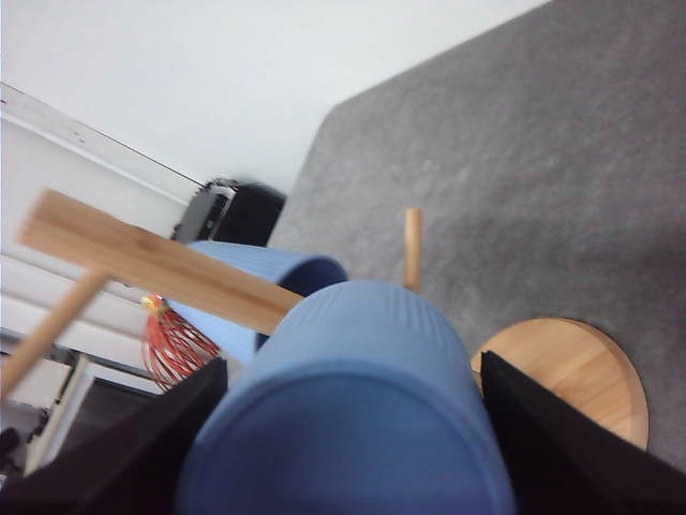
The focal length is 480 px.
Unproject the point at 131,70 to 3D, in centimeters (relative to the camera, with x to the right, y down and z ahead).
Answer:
(-55.5, -46.7, 122.5)

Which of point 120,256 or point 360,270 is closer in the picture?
point 120,256

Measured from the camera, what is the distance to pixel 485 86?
584mm

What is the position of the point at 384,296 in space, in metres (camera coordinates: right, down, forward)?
(0.008, 0.010, 0.120)

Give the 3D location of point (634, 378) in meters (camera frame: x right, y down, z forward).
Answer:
(0.179, 0.077, 0.309)

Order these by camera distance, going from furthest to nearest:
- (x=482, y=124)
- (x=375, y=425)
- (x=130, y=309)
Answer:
(x=130, y=309) > (x=482, y=124) > (x=375, y=425)

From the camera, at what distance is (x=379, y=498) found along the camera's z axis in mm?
76

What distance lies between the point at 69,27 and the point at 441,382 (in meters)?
1.344

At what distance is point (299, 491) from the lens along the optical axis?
0.077m

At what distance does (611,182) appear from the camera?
1.273 feet

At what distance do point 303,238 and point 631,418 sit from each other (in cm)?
60.2

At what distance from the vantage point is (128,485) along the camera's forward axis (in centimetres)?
7.7

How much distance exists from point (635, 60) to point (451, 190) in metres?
0.208

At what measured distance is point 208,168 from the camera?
1.740m

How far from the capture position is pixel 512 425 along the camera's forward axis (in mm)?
102

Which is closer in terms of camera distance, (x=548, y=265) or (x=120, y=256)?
(x=120, y=256)

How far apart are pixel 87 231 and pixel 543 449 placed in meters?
0.174

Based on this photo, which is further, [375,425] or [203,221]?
[203,221]

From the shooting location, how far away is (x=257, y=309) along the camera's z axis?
230 mm

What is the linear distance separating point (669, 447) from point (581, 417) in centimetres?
25.1

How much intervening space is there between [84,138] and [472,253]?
5.830ft

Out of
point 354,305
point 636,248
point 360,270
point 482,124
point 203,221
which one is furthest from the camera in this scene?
point 203,221

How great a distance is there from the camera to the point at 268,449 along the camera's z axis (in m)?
0.078
